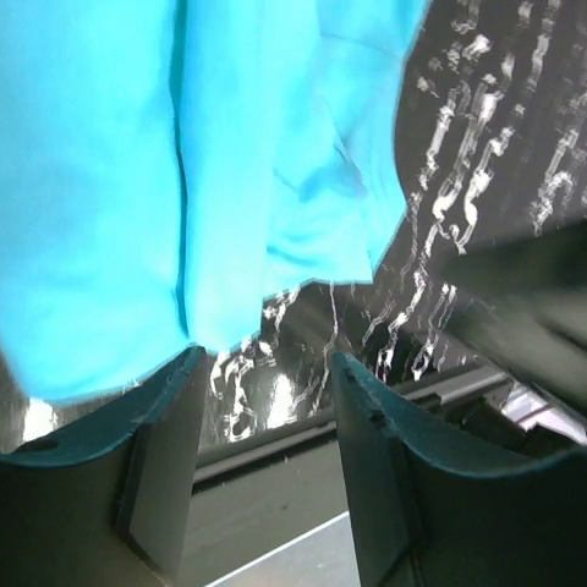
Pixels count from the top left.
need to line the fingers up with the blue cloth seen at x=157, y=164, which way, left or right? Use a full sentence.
Relative to the gripper, the blue cloth seen at x=157, y=164 is on the left.
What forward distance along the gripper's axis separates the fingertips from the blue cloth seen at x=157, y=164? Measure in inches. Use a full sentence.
Projected onto the approach axis, the distance from the fingertips to the blue cloth seen at x=157, y=164 comes to 3.1 in.
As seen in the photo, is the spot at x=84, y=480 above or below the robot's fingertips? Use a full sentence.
The spot at x=84, y=480 appears below the robot's fingertips in the photo.
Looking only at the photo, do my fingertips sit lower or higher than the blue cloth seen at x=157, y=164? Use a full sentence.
In the photo, the fingertips appear lower than the blue cloth seen at x=157, y=164.
